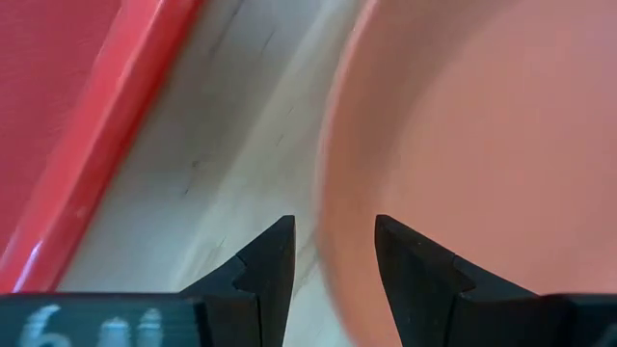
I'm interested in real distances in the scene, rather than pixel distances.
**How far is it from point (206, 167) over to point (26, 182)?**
About 2.4 inches.

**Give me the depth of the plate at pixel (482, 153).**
Maybe 5.6 inches.

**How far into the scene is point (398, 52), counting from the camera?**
Roughly 4.8 inches from the viewpoint.

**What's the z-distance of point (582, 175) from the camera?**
It's roughly 6.1 inches from the lens.

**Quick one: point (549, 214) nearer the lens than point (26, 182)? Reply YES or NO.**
NO

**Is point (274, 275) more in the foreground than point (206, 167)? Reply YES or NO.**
YES

